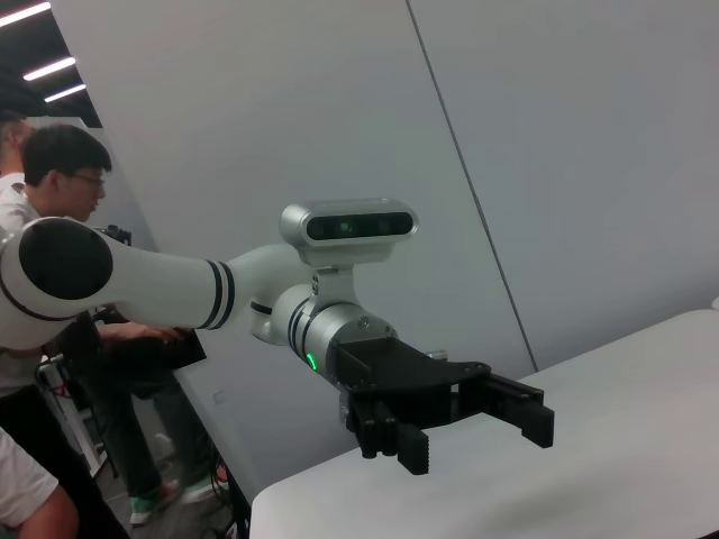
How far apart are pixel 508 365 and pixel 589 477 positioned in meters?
0.302

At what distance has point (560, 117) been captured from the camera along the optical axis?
32.16 inches

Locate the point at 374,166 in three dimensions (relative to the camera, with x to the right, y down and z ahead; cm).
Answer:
(1.0, -12.6, 81.8)

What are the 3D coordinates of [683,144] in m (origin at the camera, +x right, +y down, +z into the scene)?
(0.383, -0.154, 0.830)

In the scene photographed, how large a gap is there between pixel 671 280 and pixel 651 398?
251 millimetres

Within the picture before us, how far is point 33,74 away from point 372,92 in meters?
3.533

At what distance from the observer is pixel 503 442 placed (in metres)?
0.696

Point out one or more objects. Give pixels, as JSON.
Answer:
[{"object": "person", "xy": [74, 195]}]

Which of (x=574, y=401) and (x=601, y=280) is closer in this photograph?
(x=574, y=401)

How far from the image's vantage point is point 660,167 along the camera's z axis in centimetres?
83.5

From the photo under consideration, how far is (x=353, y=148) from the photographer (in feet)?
2.665

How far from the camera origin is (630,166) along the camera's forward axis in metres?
0.833

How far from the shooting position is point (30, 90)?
3.755 meters

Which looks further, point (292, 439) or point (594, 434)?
point (292, 439)

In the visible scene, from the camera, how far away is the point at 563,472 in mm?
603

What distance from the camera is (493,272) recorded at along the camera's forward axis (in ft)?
2.797

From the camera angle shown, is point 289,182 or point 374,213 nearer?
point 374,213

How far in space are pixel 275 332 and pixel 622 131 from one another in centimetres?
51.2
